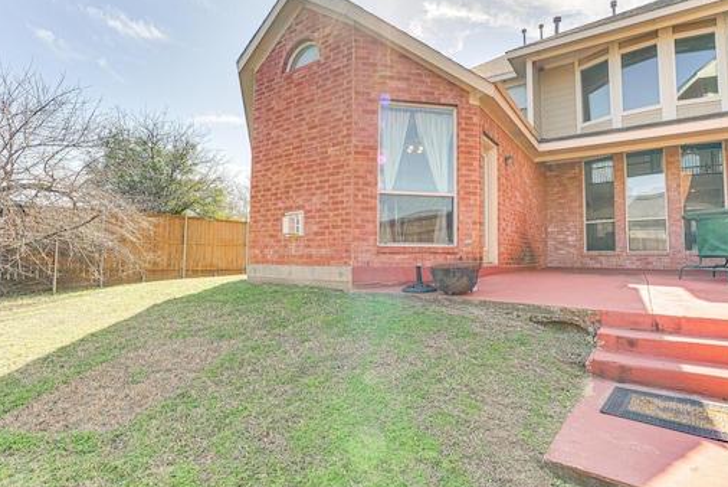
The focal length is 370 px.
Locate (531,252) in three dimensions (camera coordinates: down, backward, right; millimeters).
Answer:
(221, -9318, 4341)

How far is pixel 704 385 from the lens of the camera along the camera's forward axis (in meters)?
2.72

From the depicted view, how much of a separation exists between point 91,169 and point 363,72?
683 centimetres

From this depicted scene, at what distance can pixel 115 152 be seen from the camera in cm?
1477

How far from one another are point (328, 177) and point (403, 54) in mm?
2423

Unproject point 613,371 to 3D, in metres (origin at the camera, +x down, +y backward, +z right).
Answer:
(1.07, -3.06, 2.11)

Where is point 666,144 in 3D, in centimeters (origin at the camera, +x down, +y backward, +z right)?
(-234, -834, 718)

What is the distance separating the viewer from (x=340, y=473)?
2.12m

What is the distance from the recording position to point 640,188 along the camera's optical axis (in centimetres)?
903

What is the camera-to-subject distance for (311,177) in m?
6.31

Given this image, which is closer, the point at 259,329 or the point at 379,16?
the point at 259,329

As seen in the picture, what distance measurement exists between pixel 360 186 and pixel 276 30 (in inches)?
149

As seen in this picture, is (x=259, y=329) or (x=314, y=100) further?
(x=314, y=100)

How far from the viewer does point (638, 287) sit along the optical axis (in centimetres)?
528

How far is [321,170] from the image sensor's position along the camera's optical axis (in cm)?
618

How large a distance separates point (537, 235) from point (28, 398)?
10090 millimetres

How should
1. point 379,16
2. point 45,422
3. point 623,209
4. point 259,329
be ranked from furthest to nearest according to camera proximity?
point 623,209, point 379,16, point 259,329, point 45,422

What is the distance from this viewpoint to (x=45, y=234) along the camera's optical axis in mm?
8482

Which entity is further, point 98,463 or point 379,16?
point 379,16

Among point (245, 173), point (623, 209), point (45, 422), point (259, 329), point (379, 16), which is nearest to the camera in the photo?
point (45, 422)

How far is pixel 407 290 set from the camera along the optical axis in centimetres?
523

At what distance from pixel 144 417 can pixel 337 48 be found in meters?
5.80

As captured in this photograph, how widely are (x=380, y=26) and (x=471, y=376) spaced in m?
5.34
